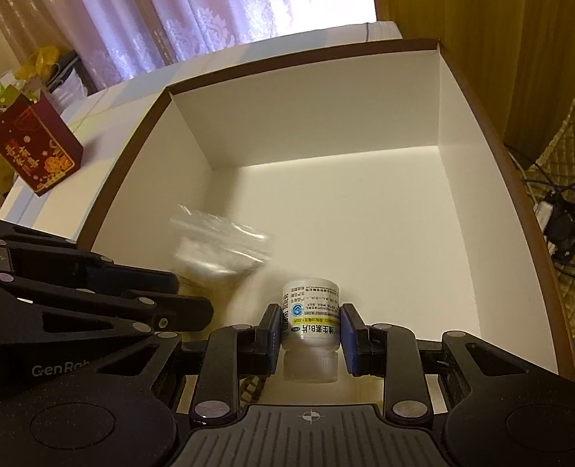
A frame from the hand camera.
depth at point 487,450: 4 cm
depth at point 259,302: 26 cm
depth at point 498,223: 15 cm
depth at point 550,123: 62 cm
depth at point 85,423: 5 cm
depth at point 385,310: 23 cm
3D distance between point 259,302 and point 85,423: 22 cm
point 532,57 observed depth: 50 cm
